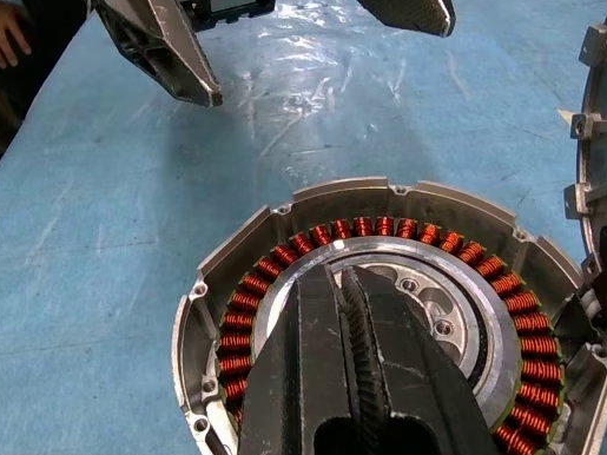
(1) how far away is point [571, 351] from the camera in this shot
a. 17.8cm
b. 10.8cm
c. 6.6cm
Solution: b
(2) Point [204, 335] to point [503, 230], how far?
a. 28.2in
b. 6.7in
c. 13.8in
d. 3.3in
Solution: d
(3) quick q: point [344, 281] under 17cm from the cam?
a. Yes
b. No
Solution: a
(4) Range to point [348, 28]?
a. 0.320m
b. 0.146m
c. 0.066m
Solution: a
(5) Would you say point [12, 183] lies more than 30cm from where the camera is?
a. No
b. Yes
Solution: a
